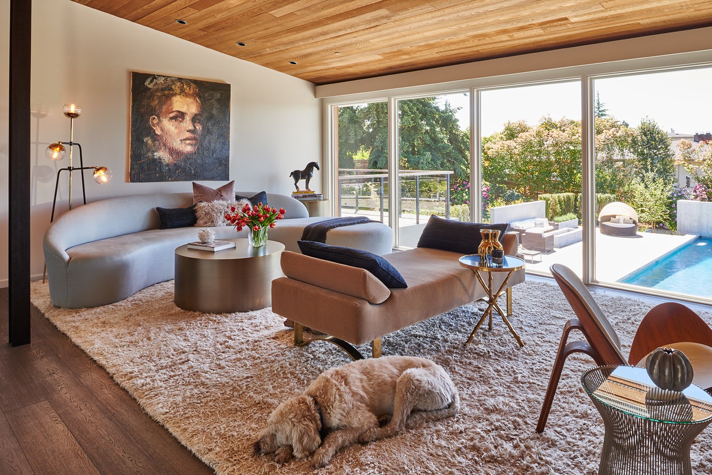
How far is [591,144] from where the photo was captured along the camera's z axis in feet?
16.1

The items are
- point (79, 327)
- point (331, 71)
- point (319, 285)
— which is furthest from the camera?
point (331, 71)

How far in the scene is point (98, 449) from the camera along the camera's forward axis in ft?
6.72

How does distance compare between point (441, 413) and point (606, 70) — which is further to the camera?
point (606, 70)

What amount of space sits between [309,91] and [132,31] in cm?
275

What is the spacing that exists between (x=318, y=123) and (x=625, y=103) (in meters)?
4.46

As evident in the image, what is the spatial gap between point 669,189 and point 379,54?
3.37 metres

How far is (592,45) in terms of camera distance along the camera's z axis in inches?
185

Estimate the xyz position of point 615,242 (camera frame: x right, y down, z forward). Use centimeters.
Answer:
(264, 5, 488)

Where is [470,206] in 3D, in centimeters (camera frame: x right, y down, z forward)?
(142, -38, 595)

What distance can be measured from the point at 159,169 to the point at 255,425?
14.4ft

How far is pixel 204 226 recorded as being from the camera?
18.2ft

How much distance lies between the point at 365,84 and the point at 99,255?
4.30 m

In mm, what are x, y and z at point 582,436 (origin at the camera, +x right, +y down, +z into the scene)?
(997, 877, 2107)

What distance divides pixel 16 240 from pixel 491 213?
4686mm

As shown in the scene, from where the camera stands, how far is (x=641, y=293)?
4.68m

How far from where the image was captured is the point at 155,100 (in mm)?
5680

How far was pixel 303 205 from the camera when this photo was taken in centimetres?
690

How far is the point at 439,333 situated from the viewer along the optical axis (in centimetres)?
345

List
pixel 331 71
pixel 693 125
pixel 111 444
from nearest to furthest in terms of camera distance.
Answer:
pixel 111 444 < pixel 693 125 < pixel 331 71

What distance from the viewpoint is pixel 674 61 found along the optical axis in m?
4.32

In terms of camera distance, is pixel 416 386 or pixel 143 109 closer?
pixel 416 386
